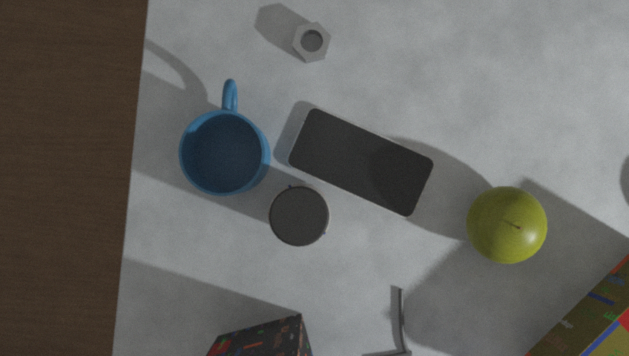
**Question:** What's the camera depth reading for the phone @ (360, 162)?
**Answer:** approximately 66.5 centimeters

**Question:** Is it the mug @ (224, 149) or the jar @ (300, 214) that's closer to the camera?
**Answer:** the jar

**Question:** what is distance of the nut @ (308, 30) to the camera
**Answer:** approximately 65.6 centimeters

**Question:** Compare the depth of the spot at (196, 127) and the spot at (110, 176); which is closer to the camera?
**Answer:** the spot at (196, 127)

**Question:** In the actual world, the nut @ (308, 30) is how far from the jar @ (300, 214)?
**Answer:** approximately 22.6 centimeters

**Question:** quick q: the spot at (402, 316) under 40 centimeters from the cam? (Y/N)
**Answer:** N

